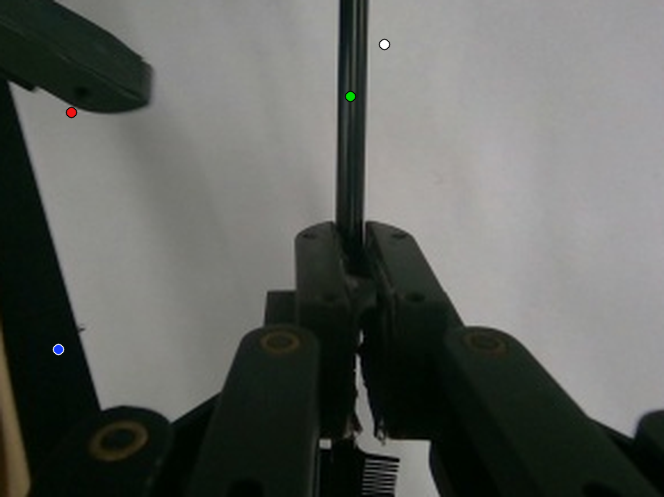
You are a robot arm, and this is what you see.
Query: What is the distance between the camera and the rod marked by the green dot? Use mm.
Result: 113 mm
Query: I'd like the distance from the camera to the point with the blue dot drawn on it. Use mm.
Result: 222 mm
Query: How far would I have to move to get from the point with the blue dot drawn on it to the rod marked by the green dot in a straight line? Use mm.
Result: 189 mm
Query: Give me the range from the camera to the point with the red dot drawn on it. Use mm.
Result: 214 mm
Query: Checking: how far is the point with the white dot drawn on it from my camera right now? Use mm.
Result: 193 mm
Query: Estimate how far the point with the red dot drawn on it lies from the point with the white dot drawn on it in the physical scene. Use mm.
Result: 139 mm
